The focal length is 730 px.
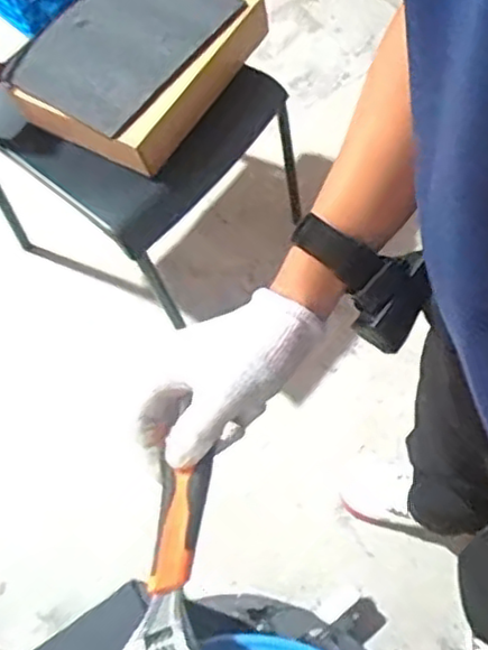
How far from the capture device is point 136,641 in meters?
0.45

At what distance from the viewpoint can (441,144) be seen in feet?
1.04

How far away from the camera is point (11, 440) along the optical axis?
6.384ft

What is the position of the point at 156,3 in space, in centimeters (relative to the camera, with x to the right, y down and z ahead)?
(-14.5, -54.2, 121.5)

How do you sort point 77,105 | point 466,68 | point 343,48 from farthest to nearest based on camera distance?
point 343,48
point 77,105
point 466,68

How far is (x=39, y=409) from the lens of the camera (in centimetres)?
197.5

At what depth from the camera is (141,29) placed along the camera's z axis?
118.5cm

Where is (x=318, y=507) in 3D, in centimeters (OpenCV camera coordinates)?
(14.2, 32.5, 136.9)

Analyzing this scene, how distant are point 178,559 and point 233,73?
0.94 meters

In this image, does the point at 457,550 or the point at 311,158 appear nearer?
the point at 457,550

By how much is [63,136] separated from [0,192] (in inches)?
15.11

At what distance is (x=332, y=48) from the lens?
1800 millimetres

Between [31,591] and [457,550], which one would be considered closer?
[457,550]

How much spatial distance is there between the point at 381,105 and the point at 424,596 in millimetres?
1057

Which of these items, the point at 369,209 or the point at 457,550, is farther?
the point at 457,550

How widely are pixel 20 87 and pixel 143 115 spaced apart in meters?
0.19

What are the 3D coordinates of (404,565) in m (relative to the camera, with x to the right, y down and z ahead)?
(0.286, 0.415, 1.302)

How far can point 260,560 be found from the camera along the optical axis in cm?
136.1

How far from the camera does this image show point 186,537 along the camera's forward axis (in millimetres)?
459

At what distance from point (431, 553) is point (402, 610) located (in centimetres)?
10.3

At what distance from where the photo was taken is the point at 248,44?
3.970 ft

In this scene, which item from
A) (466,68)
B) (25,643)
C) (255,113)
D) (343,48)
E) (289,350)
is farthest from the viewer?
(343,48)

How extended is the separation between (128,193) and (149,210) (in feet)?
0.14
